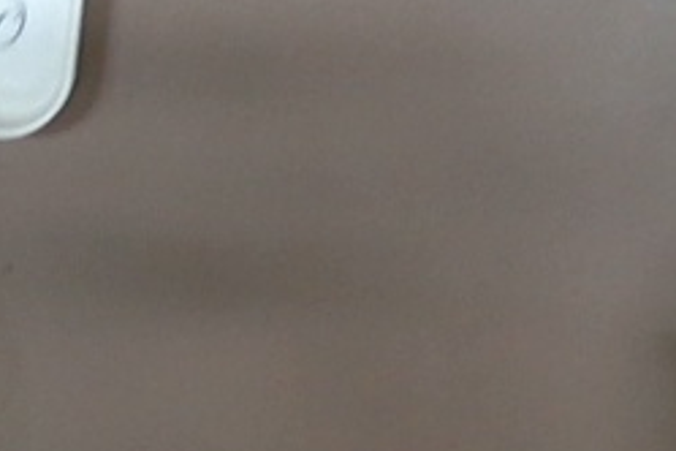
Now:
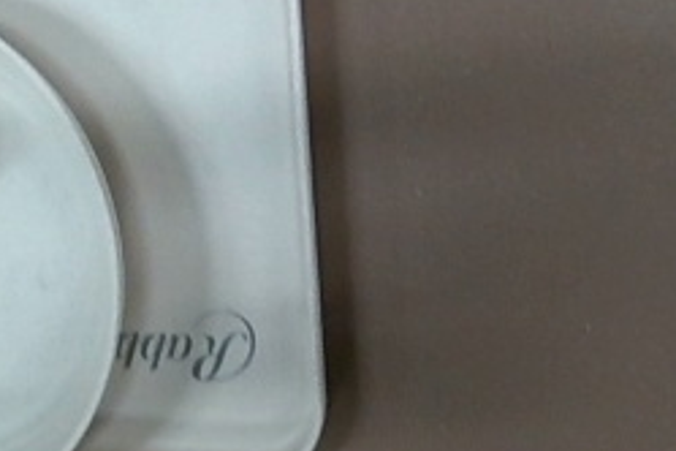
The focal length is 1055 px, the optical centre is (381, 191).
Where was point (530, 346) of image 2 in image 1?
[242, 60]
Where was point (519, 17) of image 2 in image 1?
out of view
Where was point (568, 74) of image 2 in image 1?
out of view
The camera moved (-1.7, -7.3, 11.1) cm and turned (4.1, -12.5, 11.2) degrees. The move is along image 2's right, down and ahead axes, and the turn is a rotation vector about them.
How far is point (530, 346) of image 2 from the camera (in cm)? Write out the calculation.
Match in image 1: (242, 60)
Lens distortion: small
Without the rotation = (242, 60) rotated by (-4.1, 12.5, -11.2) degrees = (457, 143)
Disparity in y = 143 − 346 = -203 px
Pixels from centre = 143 − 191 = -48 px
Depth = (focal length × move down − pixels from centre × move ahead) / disparity = (1055 × (-7.3) − (-48) × 11.1) / (-203) = (-7701.5 − (-532.8)) / (-203) = -7168.7 / (-203) = 35.3 cm
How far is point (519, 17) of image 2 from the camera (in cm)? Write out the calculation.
Match in image 1: out of view, so can't triangulate
Estimated depth ≈ 33.7 cm
